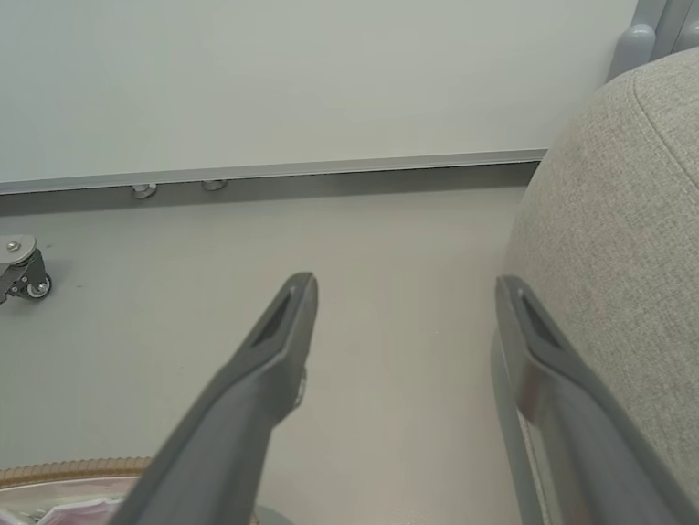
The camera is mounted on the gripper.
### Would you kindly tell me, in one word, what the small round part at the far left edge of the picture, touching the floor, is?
Wheel

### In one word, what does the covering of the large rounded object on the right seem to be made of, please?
Fabric

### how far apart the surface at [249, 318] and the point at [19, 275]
Straight line: 0.288 m.

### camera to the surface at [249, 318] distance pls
Estimated at 0.554 m.

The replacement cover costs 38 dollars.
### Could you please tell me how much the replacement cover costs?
The replacement cover costs 38 dollars.

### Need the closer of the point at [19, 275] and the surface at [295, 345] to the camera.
The surface at [295, 345], I think.

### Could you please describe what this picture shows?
Two grey gripper fingers reach over a plain, pale floor, with a rounded fabric-covered object on the right, a white panel across the top and a small caster wheel on the left.

